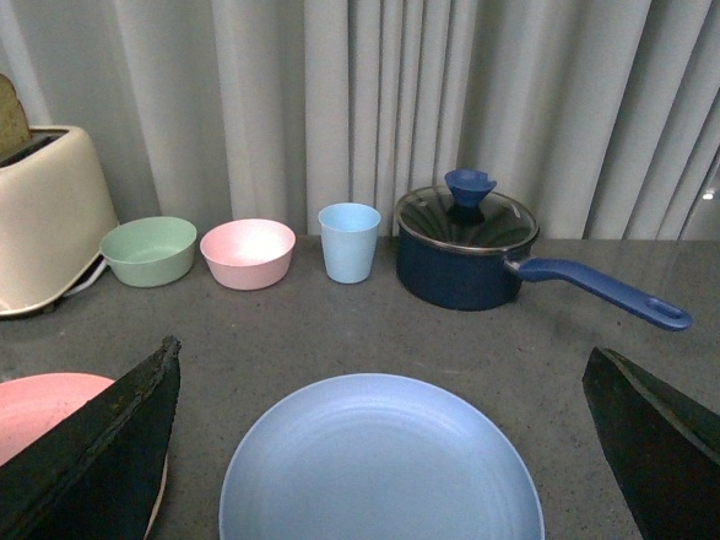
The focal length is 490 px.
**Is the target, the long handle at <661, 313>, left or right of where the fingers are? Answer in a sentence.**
To reach the long handle at <661, 313>, the hand has to go right.

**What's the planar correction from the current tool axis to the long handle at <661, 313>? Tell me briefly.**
It's 268 millimetres right and 184 millimetres down.

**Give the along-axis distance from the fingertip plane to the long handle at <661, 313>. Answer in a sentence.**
For the fingertips to be even with the long handle at <661, 313>, the arm must advance 258 millimetres.

